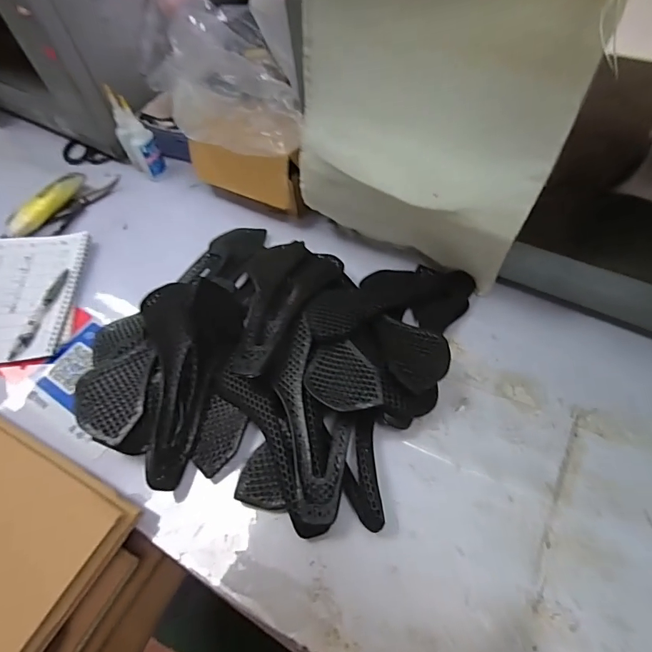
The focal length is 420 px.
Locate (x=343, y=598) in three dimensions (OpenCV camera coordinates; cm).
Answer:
(1.7, 24.7, 38.8)

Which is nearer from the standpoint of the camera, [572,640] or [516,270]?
[572,640]

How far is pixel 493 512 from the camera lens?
1.349ft

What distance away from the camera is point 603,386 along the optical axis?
45.0 centimetres

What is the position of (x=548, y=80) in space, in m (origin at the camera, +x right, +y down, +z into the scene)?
(0.178, -0.196, 0.320)

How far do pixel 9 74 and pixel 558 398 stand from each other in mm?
987

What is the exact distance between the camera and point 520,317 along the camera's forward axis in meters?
0.52

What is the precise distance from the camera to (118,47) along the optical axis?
0.67 m

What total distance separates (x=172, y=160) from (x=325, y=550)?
677 millimetres

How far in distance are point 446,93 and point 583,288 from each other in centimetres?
27.7

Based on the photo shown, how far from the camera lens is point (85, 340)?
571mm

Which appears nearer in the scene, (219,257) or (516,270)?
(516,270)

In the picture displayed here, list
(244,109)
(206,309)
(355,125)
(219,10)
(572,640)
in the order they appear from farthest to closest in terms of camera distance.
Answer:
(219,10), (244,109), (206,309), (355,125), (572,640)

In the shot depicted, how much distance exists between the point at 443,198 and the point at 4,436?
53.5 centimetres

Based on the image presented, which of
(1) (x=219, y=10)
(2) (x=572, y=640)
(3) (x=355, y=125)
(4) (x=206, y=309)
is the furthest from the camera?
(1) (x=219, y=10)

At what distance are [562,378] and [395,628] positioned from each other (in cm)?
31.0

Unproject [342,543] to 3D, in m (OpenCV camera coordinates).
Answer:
(0.017, 0.209, 0.410)

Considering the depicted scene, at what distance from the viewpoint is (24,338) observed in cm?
56.3

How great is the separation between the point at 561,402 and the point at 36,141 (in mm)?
1054

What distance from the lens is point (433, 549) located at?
399 millimetres

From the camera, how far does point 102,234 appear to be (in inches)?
26.31

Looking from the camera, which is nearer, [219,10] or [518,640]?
[518,640]

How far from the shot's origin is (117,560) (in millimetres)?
446
